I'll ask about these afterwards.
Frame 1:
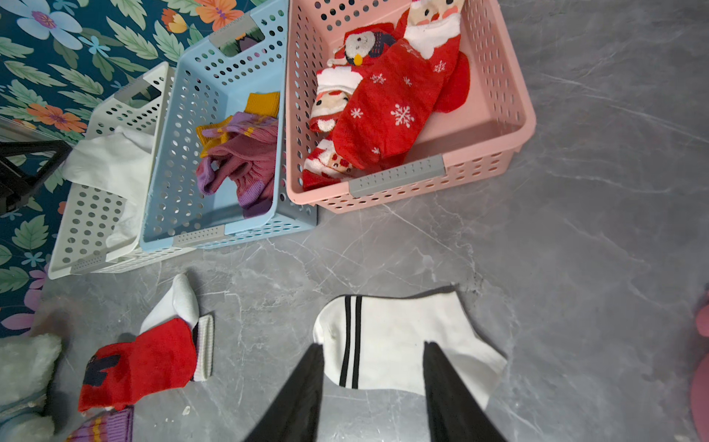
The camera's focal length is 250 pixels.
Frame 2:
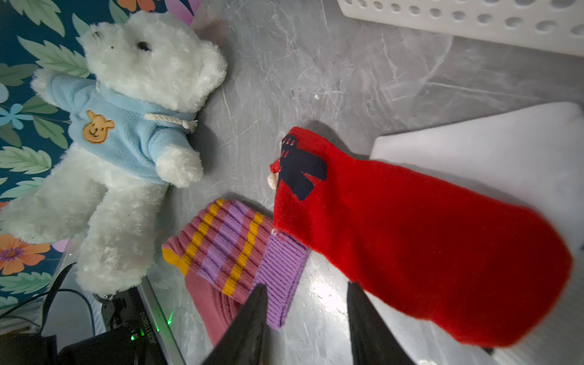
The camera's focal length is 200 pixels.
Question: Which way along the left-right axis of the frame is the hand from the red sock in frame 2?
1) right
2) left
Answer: 2

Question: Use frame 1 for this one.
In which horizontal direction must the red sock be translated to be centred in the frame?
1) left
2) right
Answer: 2

